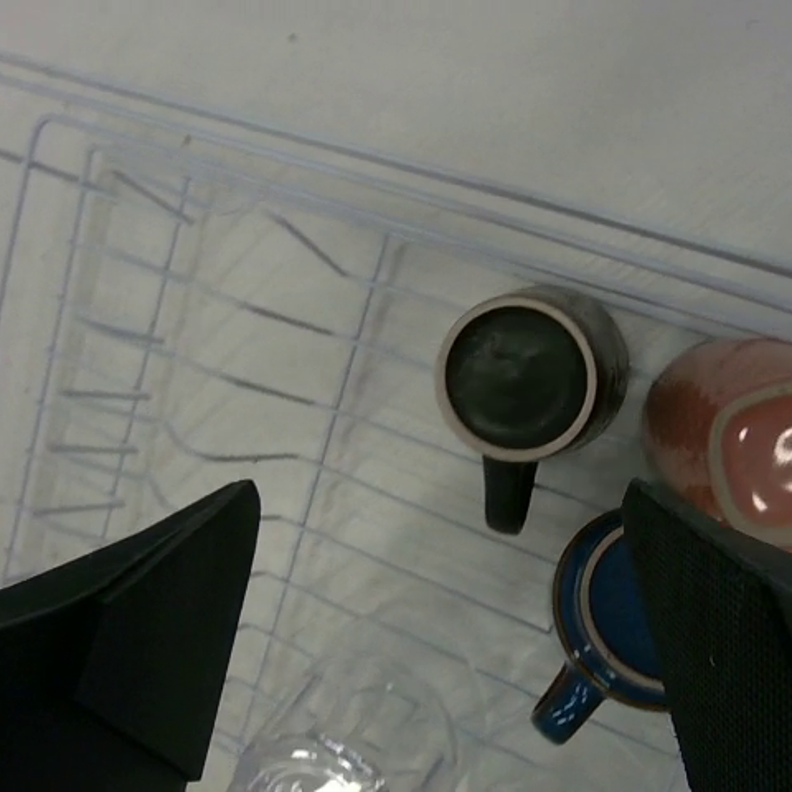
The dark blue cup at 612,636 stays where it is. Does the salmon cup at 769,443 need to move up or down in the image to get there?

Down

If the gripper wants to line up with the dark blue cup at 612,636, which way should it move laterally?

Right

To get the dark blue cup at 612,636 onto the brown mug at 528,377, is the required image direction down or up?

Up

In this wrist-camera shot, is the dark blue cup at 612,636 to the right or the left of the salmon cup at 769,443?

Left

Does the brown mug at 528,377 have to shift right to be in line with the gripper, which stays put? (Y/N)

N

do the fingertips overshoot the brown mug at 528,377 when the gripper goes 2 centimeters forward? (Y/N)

N

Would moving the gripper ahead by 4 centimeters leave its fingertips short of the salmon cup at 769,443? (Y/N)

N

